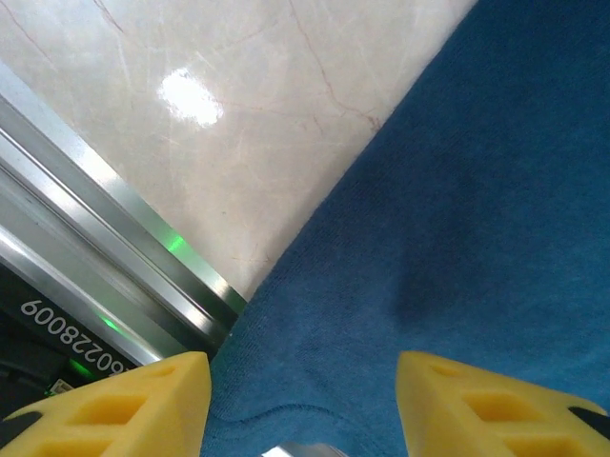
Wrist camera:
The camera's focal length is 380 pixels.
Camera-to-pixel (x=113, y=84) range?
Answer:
about 7.8 cm
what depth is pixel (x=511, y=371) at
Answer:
about 11.1 cm
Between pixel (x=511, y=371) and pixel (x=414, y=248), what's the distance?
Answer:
about 5.5 cm
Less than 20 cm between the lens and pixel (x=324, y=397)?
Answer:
yes
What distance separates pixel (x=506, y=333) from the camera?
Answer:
about 10.4 cm
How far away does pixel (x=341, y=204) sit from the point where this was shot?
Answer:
about 8.7 cm
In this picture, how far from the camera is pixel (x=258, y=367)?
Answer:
about 10.6 cm
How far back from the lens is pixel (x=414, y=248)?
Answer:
about 9.2 cm
